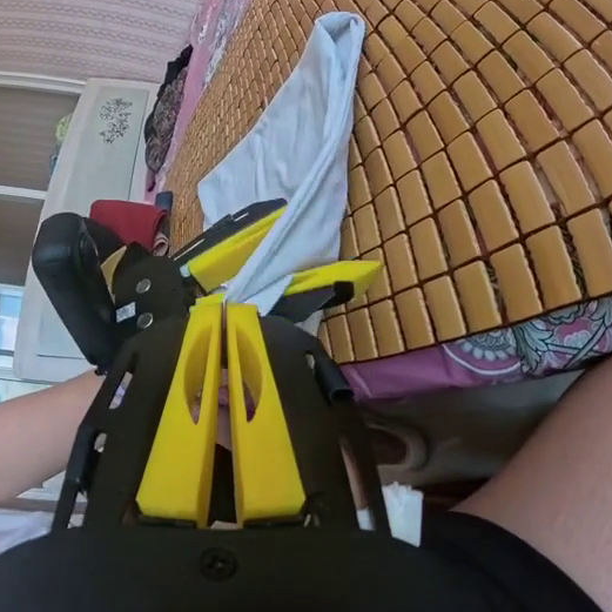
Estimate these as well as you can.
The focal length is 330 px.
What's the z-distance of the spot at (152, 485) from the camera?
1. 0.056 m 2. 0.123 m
1. 0.056 m
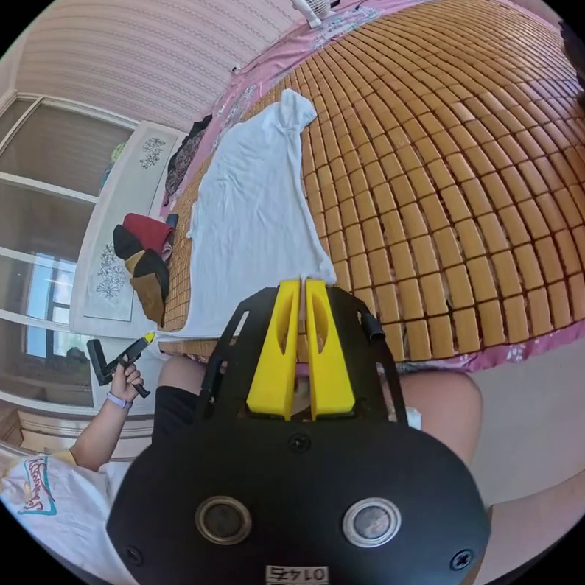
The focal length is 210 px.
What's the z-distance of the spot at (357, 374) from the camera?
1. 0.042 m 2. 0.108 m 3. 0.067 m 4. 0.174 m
3. 0.067 m
